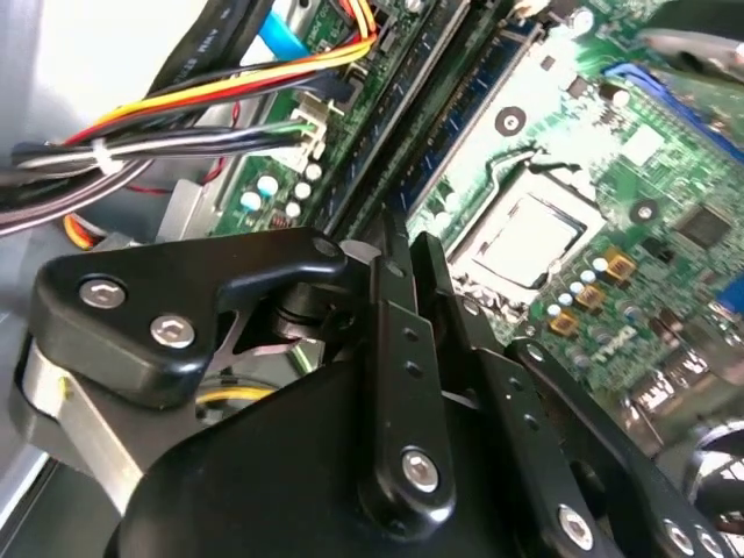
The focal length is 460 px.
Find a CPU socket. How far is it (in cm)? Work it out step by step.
Position in the image: (538, 223)
Edge pixels: (483, 286), (570, 187)
Size in the image = √((570 − 483)² + (286 − 187)²) = 132 px
Real size ≈ 5.5 cm
Depth = focal length × real size ÷ size in the image = 460 × 5.5 ÷ 132 = 19.2 cm
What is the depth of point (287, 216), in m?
0.18
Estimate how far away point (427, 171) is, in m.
0.16
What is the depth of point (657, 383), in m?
0.25
